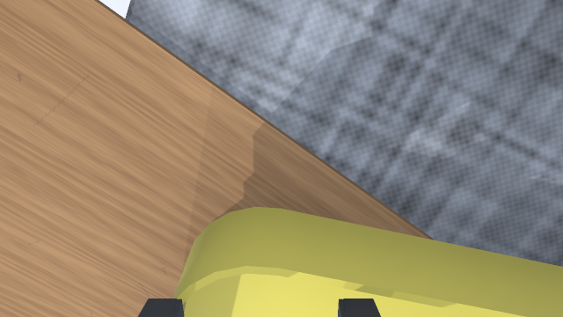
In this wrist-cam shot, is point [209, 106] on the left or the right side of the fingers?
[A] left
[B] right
A
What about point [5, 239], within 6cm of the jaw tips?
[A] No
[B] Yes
A
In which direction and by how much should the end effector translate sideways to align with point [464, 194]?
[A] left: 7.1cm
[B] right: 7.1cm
B
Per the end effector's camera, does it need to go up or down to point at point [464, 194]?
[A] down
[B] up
B
